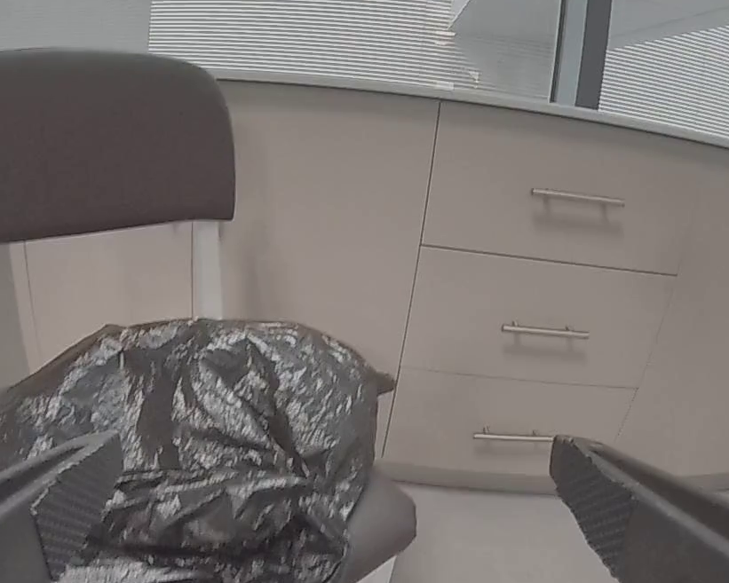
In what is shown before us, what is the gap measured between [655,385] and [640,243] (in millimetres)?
308

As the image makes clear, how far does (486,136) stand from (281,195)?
12.64 inches

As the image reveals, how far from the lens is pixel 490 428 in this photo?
866 mm

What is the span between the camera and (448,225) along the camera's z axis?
2.288ft

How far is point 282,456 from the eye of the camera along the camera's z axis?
1.208 feet

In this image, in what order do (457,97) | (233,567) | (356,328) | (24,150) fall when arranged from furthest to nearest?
(356,328) → (457,97) → (24,150) → (233,567)

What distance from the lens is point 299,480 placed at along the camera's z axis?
1.012ft

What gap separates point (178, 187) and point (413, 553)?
2.494 feet

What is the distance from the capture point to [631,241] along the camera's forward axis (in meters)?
0.70

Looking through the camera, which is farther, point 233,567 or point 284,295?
point 284,295

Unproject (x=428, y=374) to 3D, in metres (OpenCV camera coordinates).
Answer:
(0.113, 0.148, 0.817)

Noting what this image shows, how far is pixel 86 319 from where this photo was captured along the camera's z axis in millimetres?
802

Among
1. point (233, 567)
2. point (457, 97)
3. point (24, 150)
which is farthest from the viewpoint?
point (457, 97)

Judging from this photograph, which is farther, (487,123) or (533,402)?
(533,402)

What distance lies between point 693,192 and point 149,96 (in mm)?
812

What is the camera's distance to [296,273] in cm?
74.3

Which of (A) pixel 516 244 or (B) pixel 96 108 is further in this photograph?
(A) pixel 516 244

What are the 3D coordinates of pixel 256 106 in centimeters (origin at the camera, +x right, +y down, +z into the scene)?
(-15.9, -27.3, 62.9)

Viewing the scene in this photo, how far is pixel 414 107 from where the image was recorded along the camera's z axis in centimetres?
62.3

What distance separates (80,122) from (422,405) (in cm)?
71.1

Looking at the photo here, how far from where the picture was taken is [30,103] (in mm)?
352

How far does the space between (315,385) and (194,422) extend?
11.6cm

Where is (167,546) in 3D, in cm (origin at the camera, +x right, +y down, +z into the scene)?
(-12.7, 17.4, 27.5)
